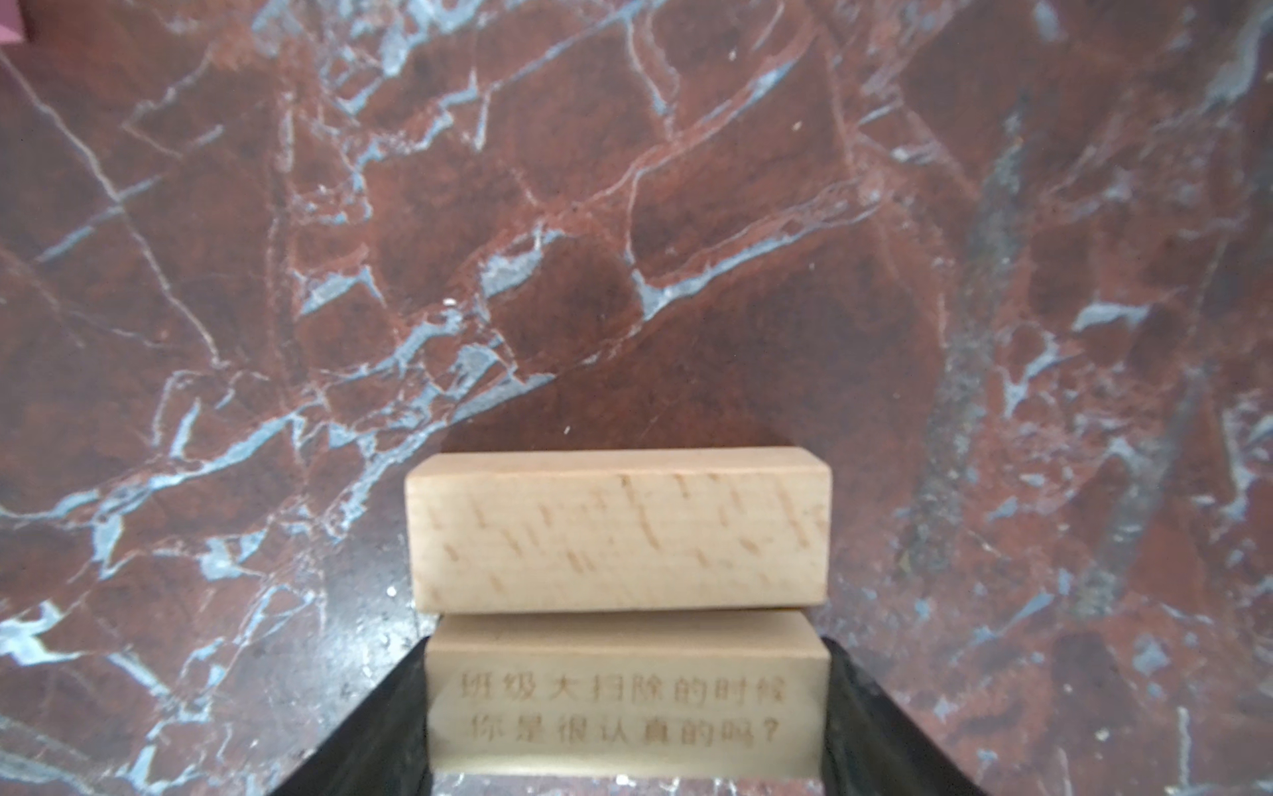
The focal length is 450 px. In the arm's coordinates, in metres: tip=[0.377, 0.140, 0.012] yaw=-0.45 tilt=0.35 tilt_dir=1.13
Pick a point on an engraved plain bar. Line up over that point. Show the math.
Engraved plain bar: pixel (622, 709)
Where the gripper would land: (615, 657)
Error right in the image ≈ 0.002 m
Error up in the image ≈ 0.002 m
Image right, in the arm's axes = (cos(yaw), sin(yaw)) = (cos(-0.45), sin(-0.45)) = (0.900, -0.435)
Image up, in the arm's axes = (-sin(yaw), cos(yaw)) = (0.435, 0.900)
Move = error right × image right + error up × image up = 0.002 × (0.900, -0.435) + 0.002 × (0.435, 0.900) = (0.003, 0.001) m
Goal = tip + move = (0.377, 0.140) + (0.003, 0.001) = (0.380, 0.141) m
Length of the move = √(0.003² + 0.001²) = 0.003 m
Lined up before the move (within 0.02 m)? 0.003 < 0.02, so yes
